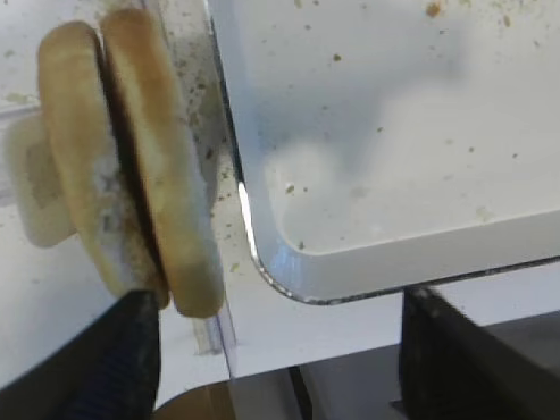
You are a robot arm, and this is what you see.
1. camera to point (359,38) distance pls
Reply in plain English.
Point (359,38) sits about 210mm away.
2. Give the 3D distance separating point (470,7) and the bun halves at (127,216). Reply in plain English.
About 153mm, straight-line.
3. Which is farther from the spot the photo was taken from, point (76,357) or the bun halves at (127,216)? Reply in plain English.
the bun halves at (127,216)
